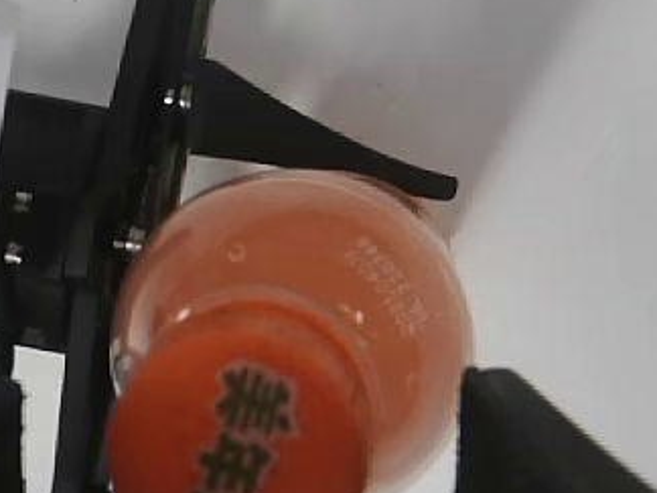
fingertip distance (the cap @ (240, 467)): 0.013 m
